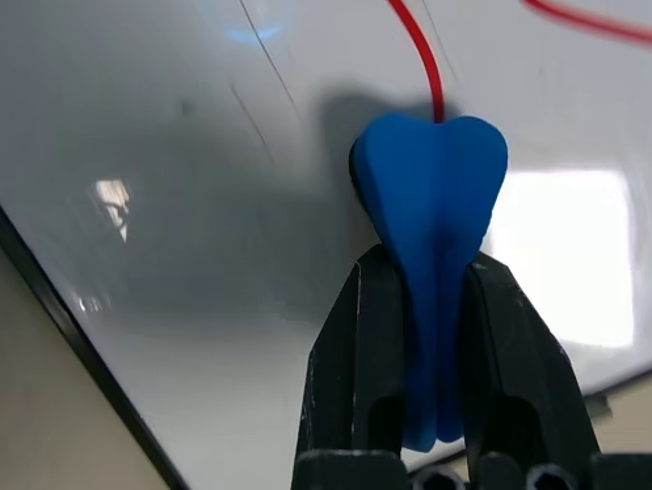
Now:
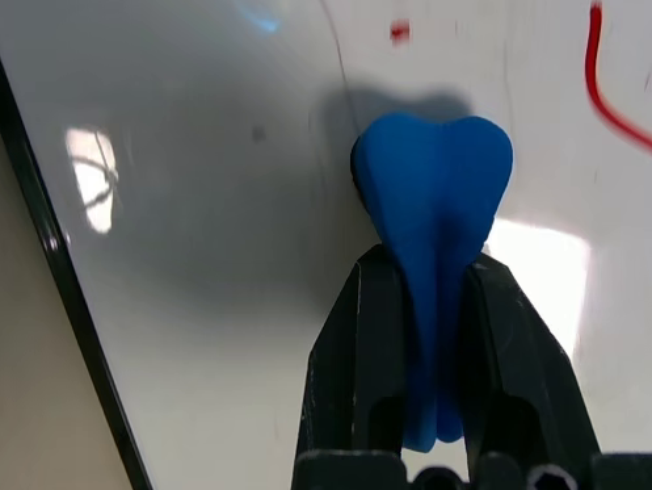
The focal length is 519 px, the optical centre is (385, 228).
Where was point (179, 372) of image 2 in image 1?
[178, 361]
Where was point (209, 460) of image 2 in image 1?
[231, 442]
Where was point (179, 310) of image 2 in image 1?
[162, 300]
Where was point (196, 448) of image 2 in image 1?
[215, 432]
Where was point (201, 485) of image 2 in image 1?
[230, 467]
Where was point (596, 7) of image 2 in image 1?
out of view
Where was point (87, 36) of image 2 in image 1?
[2, 51]
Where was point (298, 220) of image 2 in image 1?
[253, 185]
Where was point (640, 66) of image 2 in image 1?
out of view
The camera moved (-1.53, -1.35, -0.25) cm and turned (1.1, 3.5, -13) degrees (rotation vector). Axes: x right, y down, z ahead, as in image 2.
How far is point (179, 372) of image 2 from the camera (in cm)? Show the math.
Same point in image 1: (178, 361)
Lens distortion: small
Without the rotation = (178, 361) rotated by (-1.1, -3.5, 13) degrees = (113, 320)
Disparity in x = 113 - 179 = -66 px
Pixels from centre = 113 - 385 = -272 px
Depth = (focal length * move right - pixels from centre * move ahead) / disparity = (519 * (-1.53) - (-272) * (-0.25)) / (-66) = (-794.07 - 68) / (-66) = -862.07 / (-66) = 13.1 cm
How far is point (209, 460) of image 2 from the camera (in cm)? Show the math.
Same point in image 1: (231, 442)
Lens distortion: small
Without the rotation = (231, 442) rotated by (-1.1, -3.5, 13) degrees = (148, 414)
Disparity in x = 148 - 209 = -61 px
Pixels from centre = 148 - 385 = -237 px
Depth = (focal length * move right - pixels from centre * move ahead) / disparity = (519 * (-1.53) - (-237) * (-0.25)) / (-61) = (-794.07 - 59.25) / (-61) = -853.32 / (-61) = 14.0 cm
